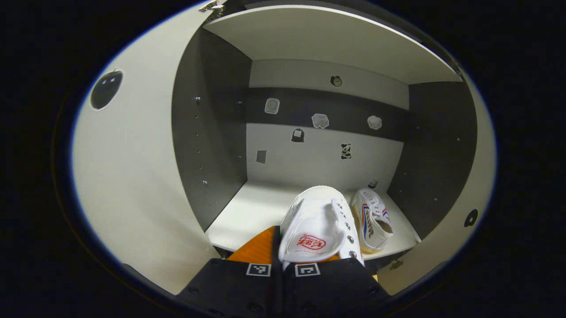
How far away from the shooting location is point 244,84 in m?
0.316

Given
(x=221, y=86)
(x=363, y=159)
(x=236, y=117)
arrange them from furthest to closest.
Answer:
1. (x=363, y=159)
2. (x=236, y=117)
3. (x=221, y=86)

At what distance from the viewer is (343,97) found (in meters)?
0.321

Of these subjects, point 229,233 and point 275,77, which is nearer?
point 229,233

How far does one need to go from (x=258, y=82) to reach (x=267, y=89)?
3.7 centimetres

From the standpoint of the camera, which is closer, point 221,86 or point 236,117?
point 221,86

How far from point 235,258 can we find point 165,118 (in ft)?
0.539

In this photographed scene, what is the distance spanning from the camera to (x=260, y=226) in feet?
0.877

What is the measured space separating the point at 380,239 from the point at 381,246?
1.08 inches

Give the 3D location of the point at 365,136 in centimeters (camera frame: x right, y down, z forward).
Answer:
(23.3, -7.2, 35.1)

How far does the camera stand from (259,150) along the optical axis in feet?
1.362

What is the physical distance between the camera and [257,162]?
1.419 ft

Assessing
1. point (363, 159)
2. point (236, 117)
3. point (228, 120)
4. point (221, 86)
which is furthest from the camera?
point (363, 159)

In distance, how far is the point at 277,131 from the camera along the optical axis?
0.385 meters

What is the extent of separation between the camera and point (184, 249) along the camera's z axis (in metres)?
0.130

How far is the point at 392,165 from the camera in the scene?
14.27 inches

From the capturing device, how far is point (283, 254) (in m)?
0.080

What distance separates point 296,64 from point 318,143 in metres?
0.265

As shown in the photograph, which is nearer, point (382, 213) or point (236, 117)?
point (382, 213)

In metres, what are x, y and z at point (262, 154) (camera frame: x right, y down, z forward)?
(-0.061, -0.017, 0.418)

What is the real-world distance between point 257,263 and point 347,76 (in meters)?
0.444

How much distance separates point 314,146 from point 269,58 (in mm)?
317

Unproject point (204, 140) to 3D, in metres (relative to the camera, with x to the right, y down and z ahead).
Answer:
(-0.131, -0.036, 0.210)
